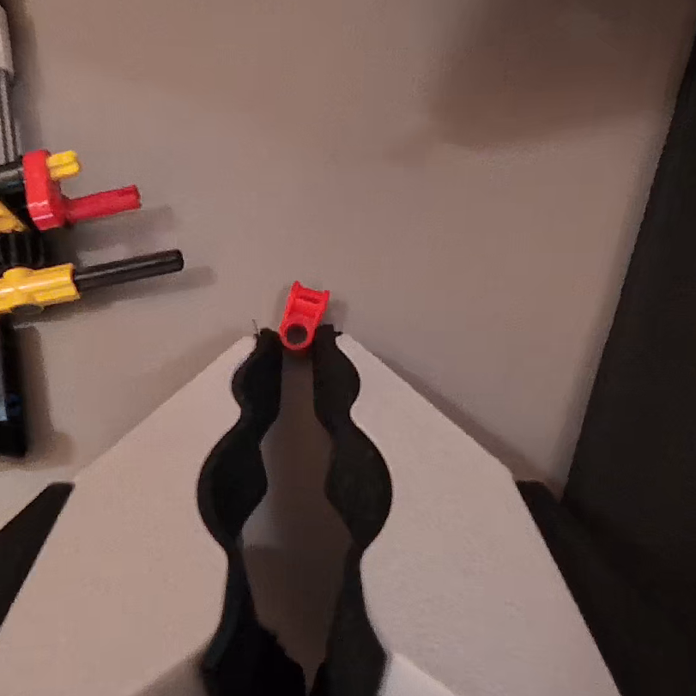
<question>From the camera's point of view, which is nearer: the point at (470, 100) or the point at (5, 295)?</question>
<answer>The point at (5, 295).</answer>
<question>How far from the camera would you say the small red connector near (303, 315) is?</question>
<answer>15.0 cm.</answer>
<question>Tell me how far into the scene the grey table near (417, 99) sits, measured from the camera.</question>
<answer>17.1 cm.</answer>
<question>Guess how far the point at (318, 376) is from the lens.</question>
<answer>13.7 cm.</answer>
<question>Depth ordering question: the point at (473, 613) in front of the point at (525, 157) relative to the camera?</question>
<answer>Yep.</answer>
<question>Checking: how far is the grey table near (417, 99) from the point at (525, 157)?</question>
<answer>2.9 cm.</answer>
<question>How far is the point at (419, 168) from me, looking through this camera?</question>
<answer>16.6 cm.</answer>
